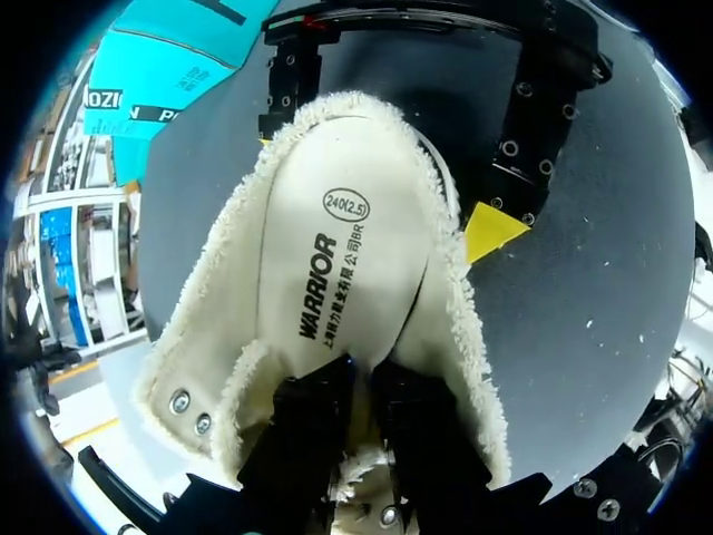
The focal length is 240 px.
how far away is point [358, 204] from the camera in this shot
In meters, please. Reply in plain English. Point [358, 204] has a depth from the camera of 0.084 m.
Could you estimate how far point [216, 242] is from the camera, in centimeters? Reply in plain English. The distance between the lens and point [216, 242] is 7.9 cm.
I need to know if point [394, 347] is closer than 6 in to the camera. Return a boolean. true
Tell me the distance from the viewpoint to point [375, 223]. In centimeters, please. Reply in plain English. Measured from the camera, point [375, 223] is 8.5 cm away.
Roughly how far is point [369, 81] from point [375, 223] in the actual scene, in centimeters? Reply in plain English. The estimated distance from point [375, 223] to point [369, 81] is 8.4 cm.
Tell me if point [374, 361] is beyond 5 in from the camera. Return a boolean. false
